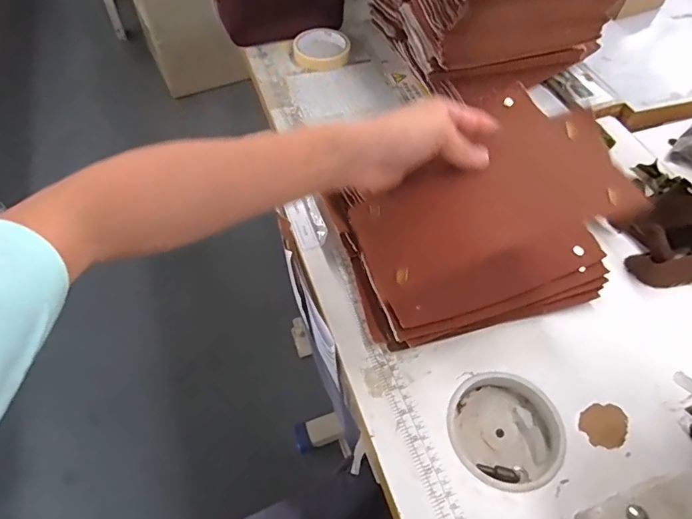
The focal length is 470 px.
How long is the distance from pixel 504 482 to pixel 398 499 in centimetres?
9.8

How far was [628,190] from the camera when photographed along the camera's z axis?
40.9 centimetres

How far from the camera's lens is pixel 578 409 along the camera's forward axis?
1.484 feet

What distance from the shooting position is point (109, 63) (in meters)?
1.807

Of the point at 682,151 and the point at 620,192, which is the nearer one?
the point at 620,192

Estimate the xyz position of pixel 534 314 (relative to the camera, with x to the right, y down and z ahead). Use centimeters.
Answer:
(20.5, 6.0, 50.7)

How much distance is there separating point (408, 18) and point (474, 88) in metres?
0.137

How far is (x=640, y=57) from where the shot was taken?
0.771 meters

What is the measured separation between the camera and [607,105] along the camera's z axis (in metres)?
0.682

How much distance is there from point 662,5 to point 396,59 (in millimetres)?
515

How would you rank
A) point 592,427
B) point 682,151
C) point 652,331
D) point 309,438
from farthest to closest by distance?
point 309,438 → point 682,151 → point 652,331 → point 592,427

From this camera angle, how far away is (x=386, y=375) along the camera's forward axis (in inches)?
18.39

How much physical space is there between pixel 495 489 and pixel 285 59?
0.653 meters

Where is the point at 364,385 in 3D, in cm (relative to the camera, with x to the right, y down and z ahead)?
(1.9, 12.5, 46.2)

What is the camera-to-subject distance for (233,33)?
705 millimetres

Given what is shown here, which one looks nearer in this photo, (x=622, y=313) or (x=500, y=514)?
(x=500, y=514)

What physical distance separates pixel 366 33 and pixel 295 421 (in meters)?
0.809

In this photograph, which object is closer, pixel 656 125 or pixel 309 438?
pixel 656 125

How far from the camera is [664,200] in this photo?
0.558 meters

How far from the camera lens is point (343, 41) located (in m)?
0.754

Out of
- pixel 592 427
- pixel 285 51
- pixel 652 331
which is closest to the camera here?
pixel 592 427

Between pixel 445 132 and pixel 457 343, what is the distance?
22.6 cm

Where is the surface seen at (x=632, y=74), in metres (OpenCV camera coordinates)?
(0.456, -0.294, 0.741)
